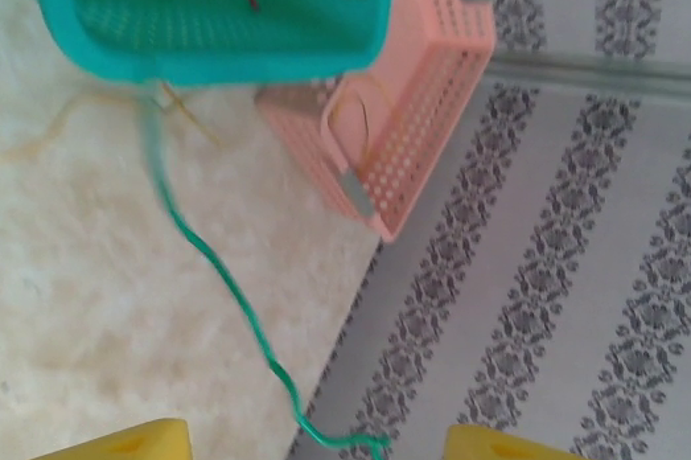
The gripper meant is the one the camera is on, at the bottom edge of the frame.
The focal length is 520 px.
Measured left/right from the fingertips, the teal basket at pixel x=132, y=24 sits 0.100 m to the left.
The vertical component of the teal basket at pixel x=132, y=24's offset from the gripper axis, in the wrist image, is 0.062 m up.
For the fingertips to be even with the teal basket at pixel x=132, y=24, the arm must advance 0.235 m.
